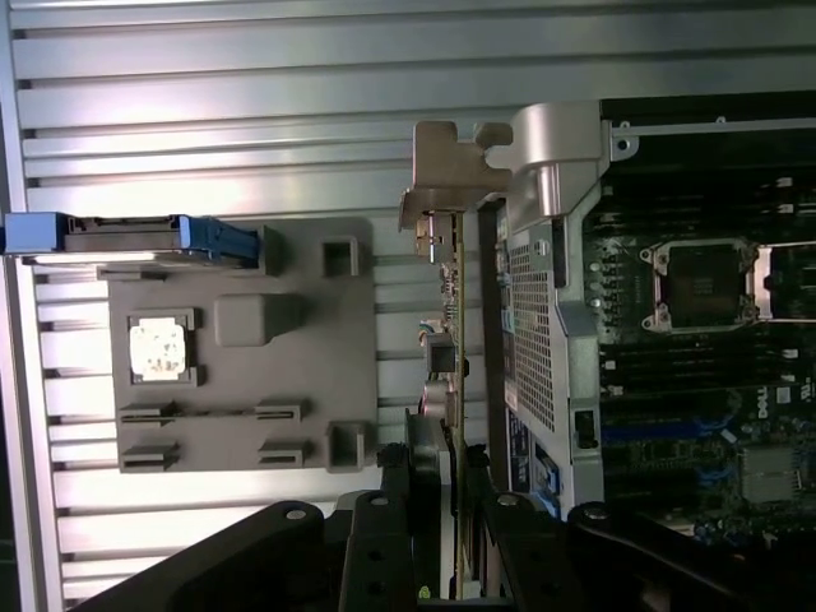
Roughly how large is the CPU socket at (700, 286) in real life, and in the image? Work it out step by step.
True size ≈ 8.2 cm
Opposite edges: (653, 287), (753, 285)
Size in the image = √((753 - 653)² + (287 - 285)²) = 100 px
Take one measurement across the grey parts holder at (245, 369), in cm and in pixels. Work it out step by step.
True size ≈ 21.7 cm
Opposite edges: (112, 351), (375, 343)
Size in the image = √((375 - 112)² + (351 - 343)²) = 263 px
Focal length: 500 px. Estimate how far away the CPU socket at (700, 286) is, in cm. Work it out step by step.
Distance from the camera = focal length · true size / size in the image = 500 · 8.2 / 100 = 41.0 cm
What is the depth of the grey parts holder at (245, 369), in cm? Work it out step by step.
Distance from the camera = focal length · true size / size in the image = 500 · 21.7 / 263 = 41.3 cm
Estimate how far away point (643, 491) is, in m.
0.41
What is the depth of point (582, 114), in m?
0.25
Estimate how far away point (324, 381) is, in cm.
41.8
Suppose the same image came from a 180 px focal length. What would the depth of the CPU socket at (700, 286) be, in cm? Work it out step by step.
Distance from the camera = focal length · true size / size in the image = 180 · 8.2 / 100 = 14.8 cm
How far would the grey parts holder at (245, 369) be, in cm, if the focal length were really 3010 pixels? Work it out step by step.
Distance from the camera = focal length · true size / size in the image = 3010 · 21.7 / 263 = 248.4 cm
